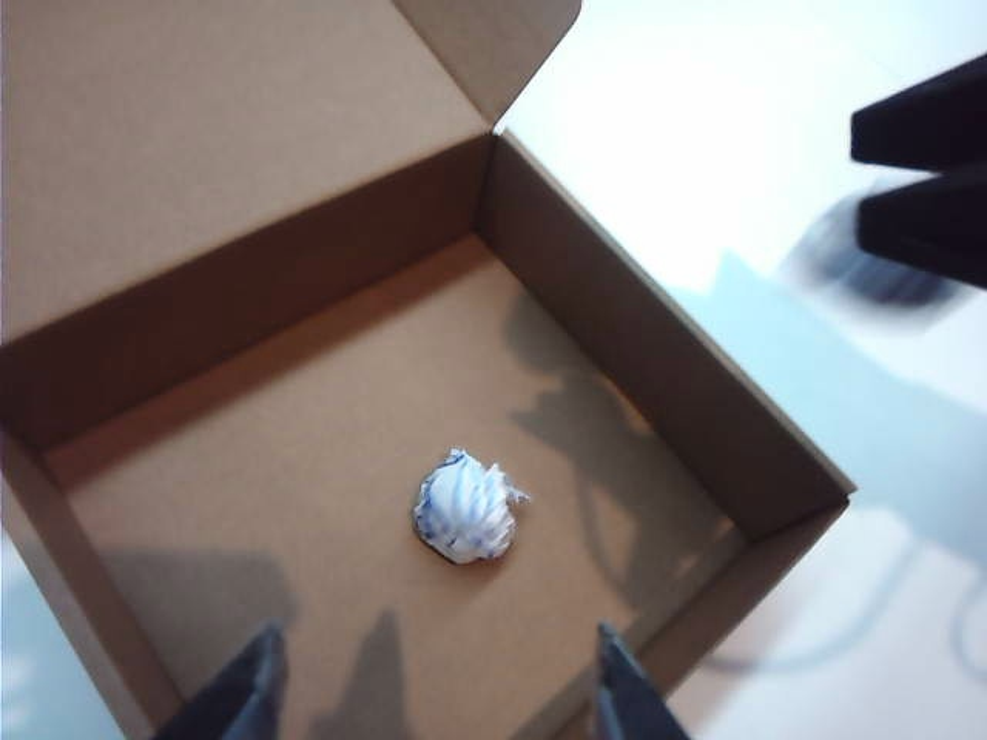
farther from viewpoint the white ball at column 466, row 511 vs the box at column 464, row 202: The box
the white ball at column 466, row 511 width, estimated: 36 mm
